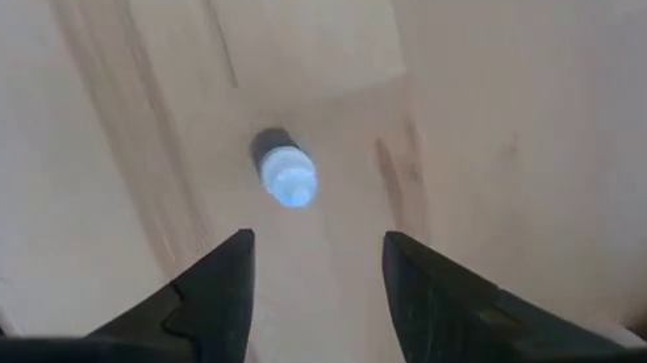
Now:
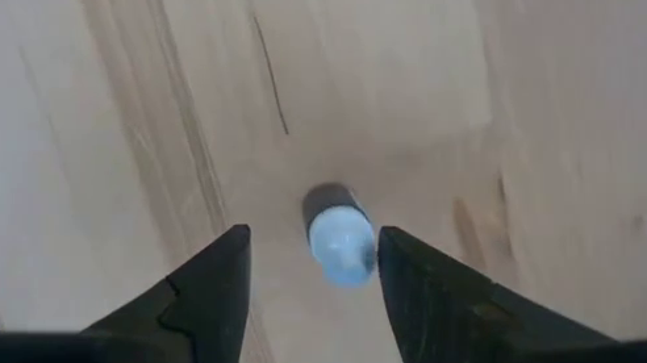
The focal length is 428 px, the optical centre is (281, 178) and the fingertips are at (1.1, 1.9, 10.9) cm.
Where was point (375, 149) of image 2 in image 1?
[310, 96]
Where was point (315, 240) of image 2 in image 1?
[266, 174]
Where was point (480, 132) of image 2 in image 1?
[393, 81]
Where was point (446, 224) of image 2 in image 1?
[369, 157]
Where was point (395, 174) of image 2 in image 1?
[327, 117]
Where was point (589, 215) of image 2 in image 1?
[477, 146]
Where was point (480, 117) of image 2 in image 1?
[395, 69]
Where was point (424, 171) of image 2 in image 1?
[350, 114]
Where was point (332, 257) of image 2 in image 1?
[281, 189]
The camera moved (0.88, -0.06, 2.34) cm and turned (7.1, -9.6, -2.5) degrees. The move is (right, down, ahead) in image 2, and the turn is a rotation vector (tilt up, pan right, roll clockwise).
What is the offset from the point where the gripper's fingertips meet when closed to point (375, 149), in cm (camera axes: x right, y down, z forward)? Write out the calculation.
Match in image 1: (310, 96)
Lens distortion: small
Corrected for the turn = (310, 96) rotated by (-7.1, 9.6, 2.5) degrees = (385, 152)
Parallax in x = 385 - 375 = 10 px
Pixels from centre = 385 - 281 = 104 px
Depth = (focal length × move right - pixels from centre × move ahead) / parallax = (428 × 0.88 - 104 × 2.34) / 10 = (376.64 - 243.36) / 10 = 133.28 / 10 = 13.3 cm
Right of the camera = (x - centre x) × depth / focal length = (375 - 281) × 13.3 / 428 = 2.9 cm
Down from the camera = (y - centre y) × depth / focal length = (149 - 178) × 13.3 / 428 = -0.9 cm
Offset = (right, down, depth) - fingertips = (2.9, -0.9, 13.3) - (1.1, 1.9, 10.9) = (1.8, -2.8, 2.4) cm
Between the fingers? no
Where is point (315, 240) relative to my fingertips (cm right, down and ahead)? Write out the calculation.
Match in image 1: (266, 174)
Lens distortion: small
Corrected for the turn = (266, 174) rotated by (-7.1, 9.6, 2.5) degrees = (337, 228)
Parallax in x = 337 - 315 = 22 px
Pixels from centre = 337 - 281 = 56 px
Depth = (focal length × move right - pixels from centre × move ahead) / parallax = (428 × 0.88 - 56 × 2.34) / 22 = (376.64 - 131.04) / 22 = 245.6 / 22 = 11.2 cm
Right of the camera = (x - centre x) × depth / focal length = (315 - 281) × 11.2 / 428 = 0.9 cm
Down from the camera = (y - centre y) × depth / focal length = (240 - 178) × 11.2 / 428 = 1.6 cm
Offset = (right, down, depth) - fingertips = (0.9, 1.6, 11.2) - (1.1, 1.9, 10.9) = (-0.2, -0.3, 0.3) cm
Between the fingers? yes
